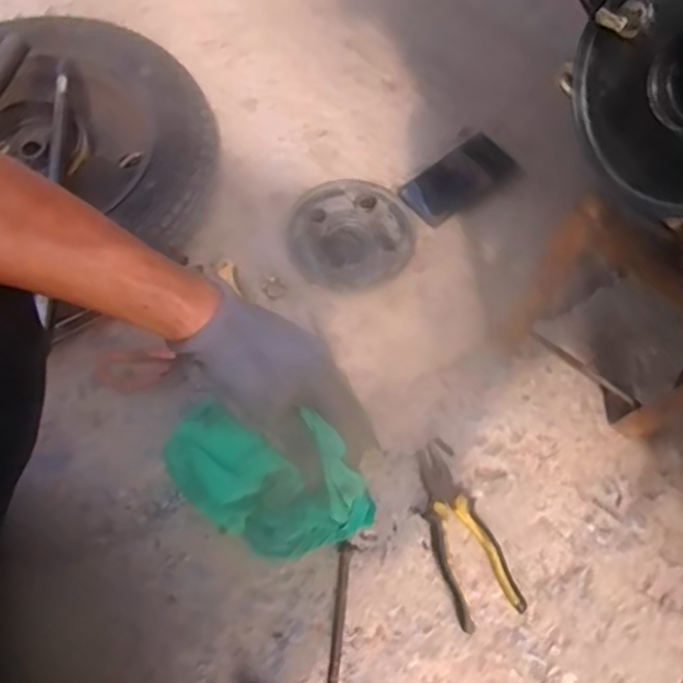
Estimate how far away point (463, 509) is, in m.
0.683
